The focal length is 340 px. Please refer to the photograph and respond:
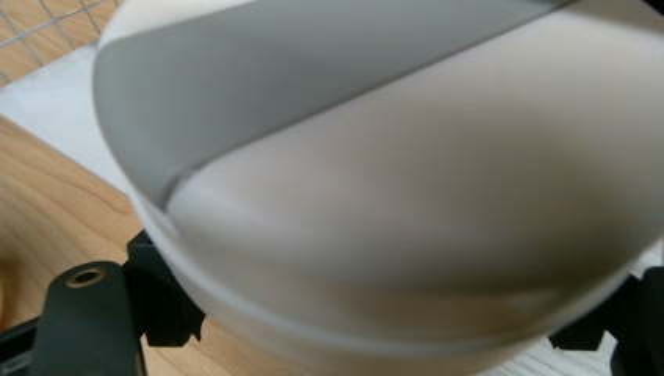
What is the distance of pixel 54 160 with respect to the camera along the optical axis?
21.5cm

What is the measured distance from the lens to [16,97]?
0.757 feet

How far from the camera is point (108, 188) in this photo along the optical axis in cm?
20.0

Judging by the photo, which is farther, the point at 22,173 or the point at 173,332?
the point at 22,173

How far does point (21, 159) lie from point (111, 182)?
0.274 ft

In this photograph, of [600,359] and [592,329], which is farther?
[600,359]

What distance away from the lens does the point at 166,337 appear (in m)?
0.076

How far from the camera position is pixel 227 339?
0.148 m

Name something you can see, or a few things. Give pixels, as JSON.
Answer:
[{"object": "grey band", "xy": [259, 83]}]

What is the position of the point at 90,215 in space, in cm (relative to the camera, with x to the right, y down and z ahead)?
(-13.5, 1.6, 18.9)

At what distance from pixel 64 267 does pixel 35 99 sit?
0.439 feet

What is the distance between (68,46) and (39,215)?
0.618 feet

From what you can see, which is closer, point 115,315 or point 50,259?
point 115,315

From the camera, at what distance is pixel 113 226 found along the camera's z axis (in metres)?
0.184

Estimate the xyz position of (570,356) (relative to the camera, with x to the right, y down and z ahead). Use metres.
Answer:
(0.079, 0.056, 0.112)

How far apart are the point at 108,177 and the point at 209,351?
0.112 meters

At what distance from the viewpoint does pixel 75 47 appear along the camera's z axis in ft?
0.963

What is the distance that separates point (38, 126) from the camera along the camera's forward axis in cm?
21.3
